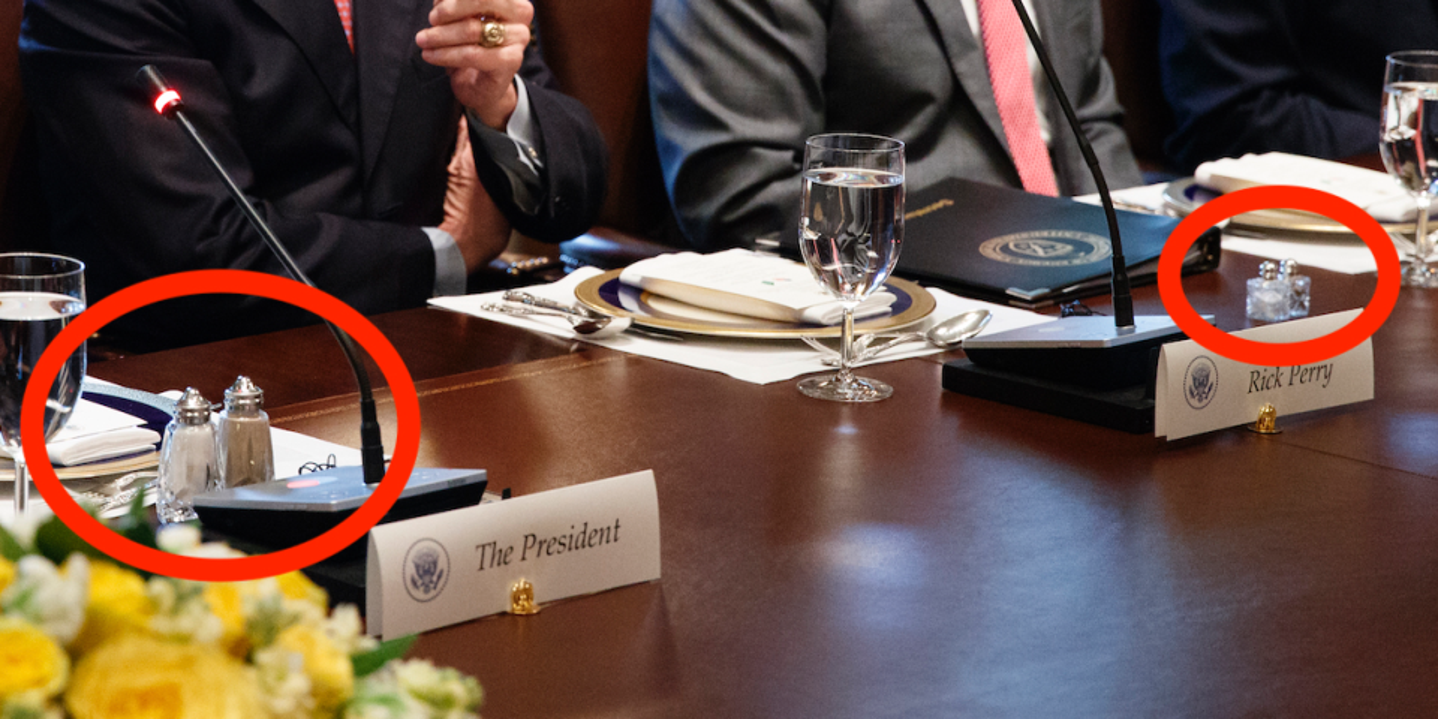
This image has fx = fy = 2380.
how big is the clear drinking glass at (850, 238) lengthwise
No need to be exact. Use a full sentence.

Taking its longest dimension, the clear drinking glass at (850, 238) measures about 0.2 m.

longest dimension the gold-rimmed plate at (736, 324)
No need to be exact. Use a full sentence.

At full length, the gold-rimmed plate at (736, 324) measures close to 0.3 m.

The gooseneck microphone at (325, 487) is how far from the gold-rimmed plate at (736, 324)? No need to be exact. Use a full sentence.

The direct distance between the gold-rimmed plate at (736, 324) and the gooseneck microphone at (325, 487) works out to 0.6 m.

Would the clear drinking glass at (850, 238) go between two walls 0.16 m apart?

yes

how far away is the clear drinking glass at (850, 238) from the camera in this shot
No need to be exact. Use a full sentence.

In this image, the depth of the clear drinking glass at (850, 238) is roughly 1.7 m.

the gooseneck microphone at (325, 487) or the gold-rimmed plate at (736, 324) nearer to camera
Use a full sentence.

The gooseneck microphone at (325, 487) and the gold-rimmed plate at (736, 324) differ in depth, and the closer of them is the gooseneck microphone.

